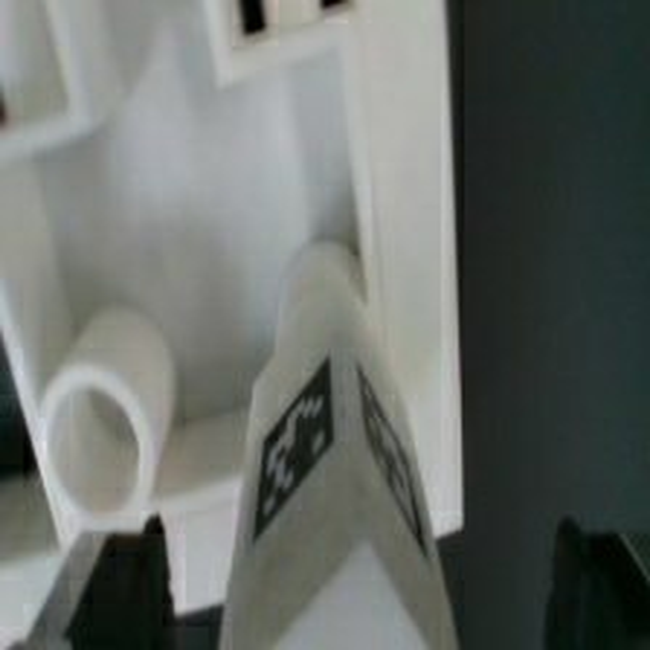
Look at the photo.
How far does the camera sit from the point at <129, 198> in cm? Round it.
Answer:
I'd estimate 14 cm.
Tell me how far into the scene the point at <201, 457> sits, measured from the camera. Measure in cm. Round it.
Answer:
Estimated at 15 cm.
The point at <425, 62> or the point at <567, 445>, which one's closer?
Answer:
The point at <425, 62> is in front.
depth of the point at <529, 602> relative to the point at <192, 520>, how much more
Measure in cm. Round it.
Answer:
The point at <529, 602> sits 5 cm further back.
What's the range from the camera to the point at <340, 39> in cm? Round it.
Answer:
Somewhere near 11 cm.
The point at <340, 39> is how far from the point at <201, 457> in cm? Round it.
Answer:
It comes to 9 cm.
